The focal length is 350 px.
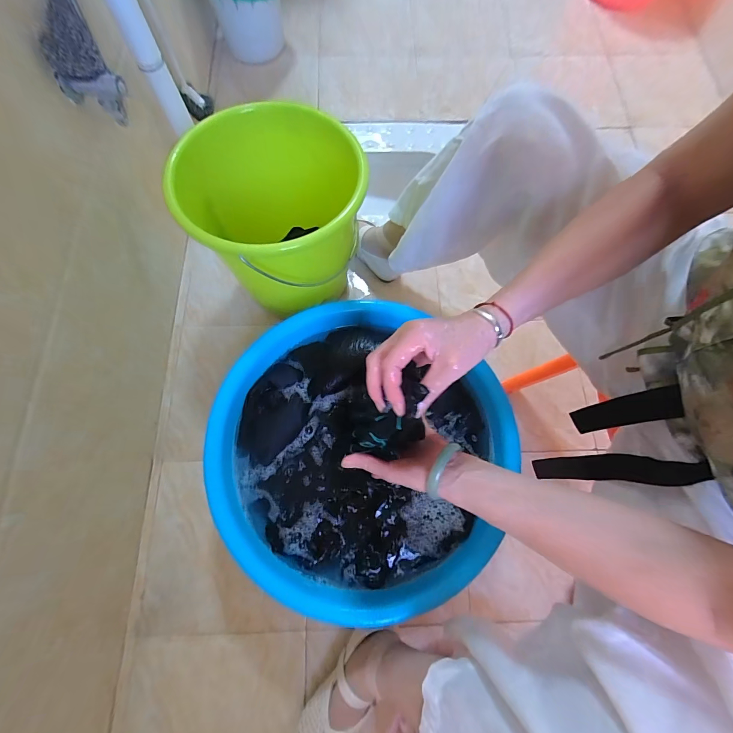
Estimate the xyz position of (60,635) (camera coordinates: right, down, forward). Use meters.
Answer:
(-0.423, 0.373, 0.480)

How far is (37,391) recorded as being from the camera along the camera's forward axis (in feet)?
1.48

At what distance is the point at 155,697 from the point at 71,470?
423 mm

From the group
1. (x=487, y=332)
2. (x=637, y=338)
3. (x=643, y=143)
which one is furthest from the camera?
(x=643, y=143)

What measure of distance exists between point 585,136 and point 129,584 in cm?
95.8

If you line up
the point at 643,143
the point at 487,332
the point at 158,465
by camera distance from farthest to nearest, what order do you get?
the point at 643,143
the point at 158,465
the point at 487,332

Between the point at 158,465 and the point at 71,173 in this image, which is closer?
the point at 71,173

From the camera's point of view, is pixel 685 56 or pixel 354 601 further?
pixel 685 56

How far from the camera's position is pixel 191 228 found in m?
0.52

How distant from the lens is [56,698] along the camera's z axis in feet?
1.58

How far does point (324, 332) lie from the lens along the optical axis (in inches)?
25.60

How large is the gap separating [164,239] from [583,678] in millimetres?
930

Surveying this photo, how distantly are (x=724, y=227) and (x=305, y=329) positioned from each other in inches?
22.26

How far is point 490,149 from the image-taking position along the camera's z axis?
0.43 m

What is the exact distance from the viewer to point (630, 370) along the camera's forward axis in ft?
1.32

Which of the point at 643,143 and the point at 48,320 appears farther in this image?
the point at 643,143

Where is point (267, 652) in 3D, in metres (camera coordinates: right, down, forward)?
(-0.176, 0.509, 0.616)

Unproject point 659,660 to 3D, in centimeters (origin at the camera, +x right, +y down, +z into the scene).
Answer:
(23.6, 23.7, 27.9)

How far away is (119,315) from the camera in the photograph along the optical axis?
602mm

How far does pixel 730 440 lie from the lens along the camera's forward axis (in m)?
0.25

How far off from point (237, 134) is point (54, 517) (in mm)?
644

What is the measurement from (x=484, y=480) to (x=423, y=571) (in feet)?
0.89

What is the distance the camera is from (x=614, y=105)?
1061 millimetres
